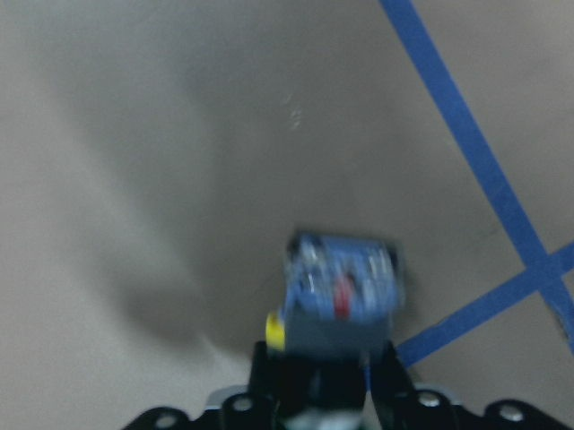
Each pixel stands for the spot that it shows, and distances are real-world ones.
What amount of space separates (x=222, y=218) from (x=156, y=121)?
0.043 meters

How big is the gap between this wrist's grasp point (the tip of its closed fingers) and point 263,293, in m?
0.036

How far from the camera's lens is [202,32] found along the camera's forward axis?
0.149 m

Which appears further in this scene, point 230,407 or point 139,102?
point 139,102

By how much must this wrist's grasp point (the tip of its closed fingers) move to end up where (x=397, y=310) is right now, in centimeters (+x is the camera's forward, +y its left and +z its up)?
(0.3, -3.0, 2.1)

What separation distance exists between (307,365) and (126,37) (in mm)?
129

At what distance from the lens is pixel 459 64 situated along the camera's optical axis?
15.5 centimetres

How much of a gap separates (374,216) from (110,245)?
0.100m

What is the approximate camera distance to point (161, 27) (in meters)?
0.148

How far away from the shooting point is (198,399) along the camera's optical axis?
0.164 meters

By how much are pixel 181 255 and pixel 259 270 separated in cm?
3.0

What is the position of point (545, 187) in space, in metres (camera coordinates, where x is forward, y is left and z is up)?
(0.161, -0.099, 0.011)

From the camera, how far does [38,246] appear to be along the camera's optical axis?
0.507ft

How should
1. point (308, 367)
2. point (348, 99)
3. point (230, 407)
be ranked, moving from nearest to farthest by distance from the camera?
point (230, 407) < point (308, 367) < point (348, 99)

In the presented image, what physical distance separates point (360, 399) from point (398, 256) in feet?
0.178

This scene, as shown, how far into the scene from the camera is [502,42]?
15.4 cm

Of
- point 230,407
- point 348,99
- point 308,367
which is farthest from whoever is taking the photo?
point 348,99

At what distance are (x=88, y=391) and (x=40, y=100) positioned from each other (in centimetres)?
11.1

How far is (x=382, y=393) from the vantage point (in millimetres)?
134

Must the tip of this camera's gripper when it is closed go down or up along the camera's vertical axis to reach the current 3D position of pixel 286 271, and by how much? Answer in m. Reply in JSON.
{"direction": "up", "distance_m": 0.037}

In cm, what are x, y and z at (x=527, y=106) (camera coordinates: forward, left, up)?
(15.7, -9.0, 4.2)

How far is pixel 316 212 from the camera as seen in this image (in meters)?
0.158

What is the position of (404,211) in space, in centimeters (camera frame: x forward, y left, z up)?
(16.0, -4.4, 0.2)

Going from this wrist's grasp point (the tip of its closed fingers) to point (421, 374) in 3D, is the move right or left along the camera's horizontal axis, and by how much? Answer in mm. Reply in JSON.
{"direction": "right", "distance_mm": 40}

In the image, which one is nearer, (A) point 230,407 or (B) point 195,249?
(A) point 230,407

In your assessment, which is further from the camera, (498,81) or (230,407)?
(498,81)

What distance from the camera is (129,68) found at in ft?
0.489
